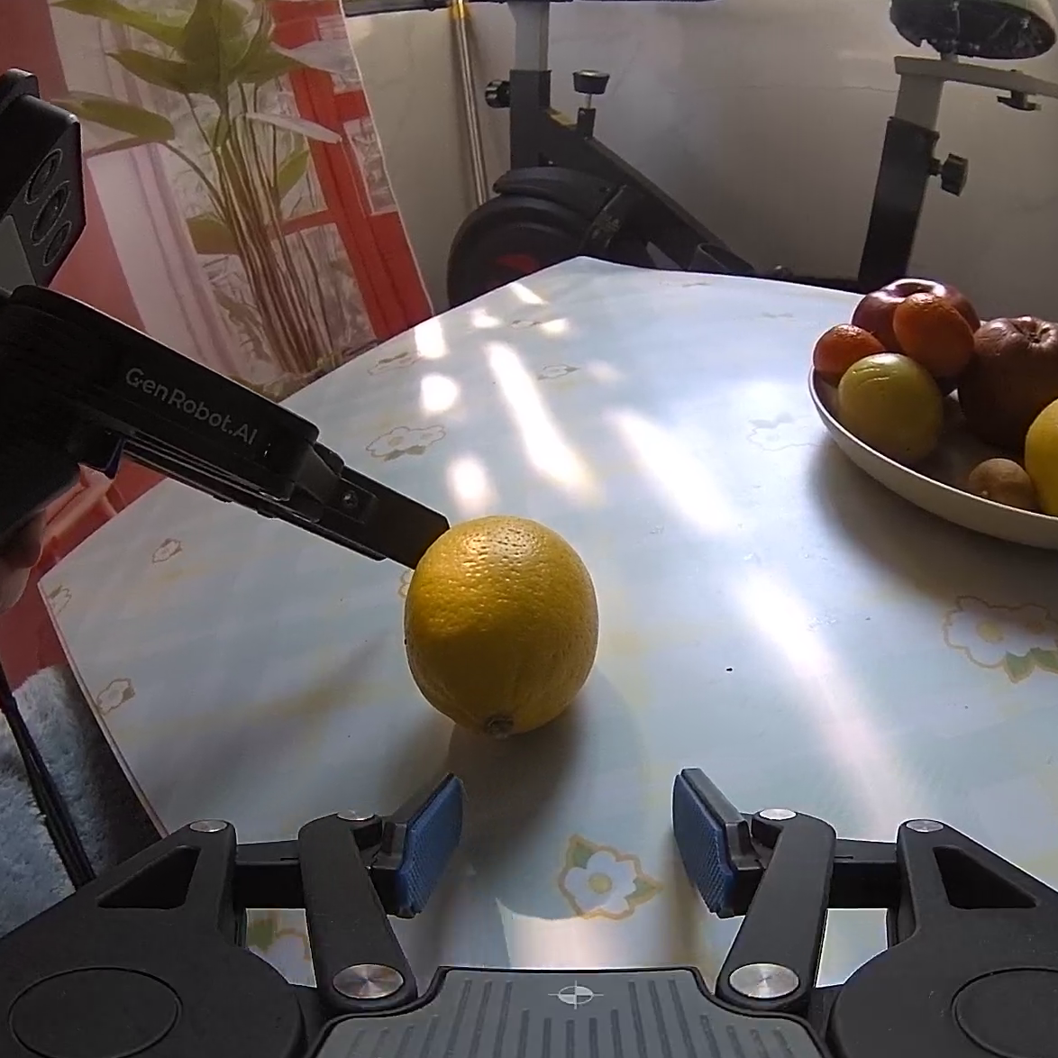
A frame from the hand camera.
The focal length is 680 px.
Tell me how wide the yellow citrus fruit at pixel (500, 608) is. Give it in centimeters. 5.0 cm
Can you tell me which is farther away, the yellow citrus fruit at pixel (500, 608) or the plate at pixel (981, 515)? the plate
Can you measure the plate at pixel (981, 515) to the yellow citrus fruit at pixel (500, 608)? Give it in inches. 6.5 in
